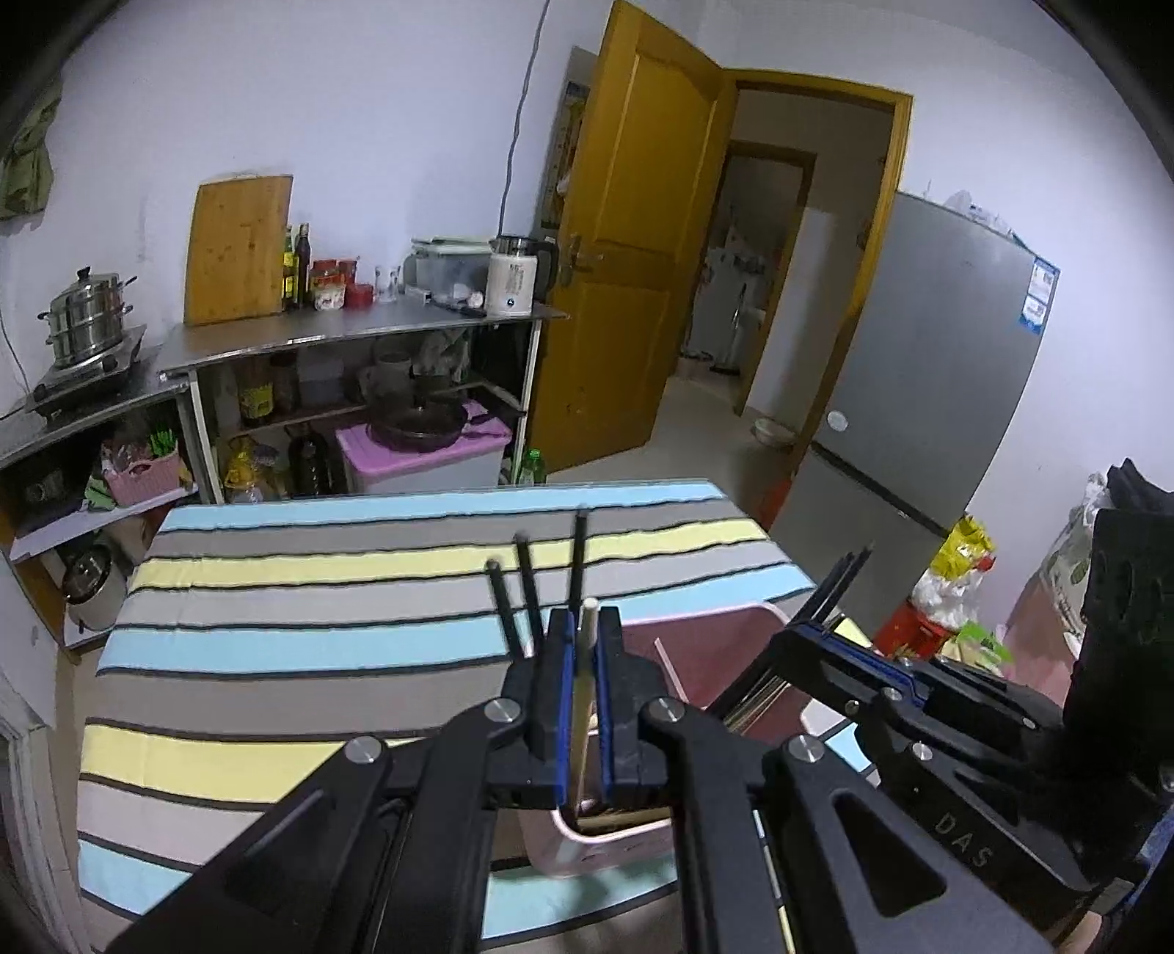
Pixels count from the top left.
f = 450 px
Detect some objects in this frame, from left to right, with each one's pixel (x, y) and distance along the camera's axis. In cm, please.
- dark glass bottle: [290, 300]; 105.0 cm
- dark glass bottle: [302, 246]; 99.1 cm
- dark glass bottle: [308, 452]; 127.8 cm
- black frying pan: [431, 425]; 130.3 cm
- clear plastic storage box: [451, 268]; 123.5 cm
- white electric kettle: [513, 268]; 113.8 cm
- brown wooden door: [651, 146]; 125.0 cm
- pink plastic basket: [699, 655]; 24.6 cm
- gray refrigerator: [936, 368]; 80.7 cm

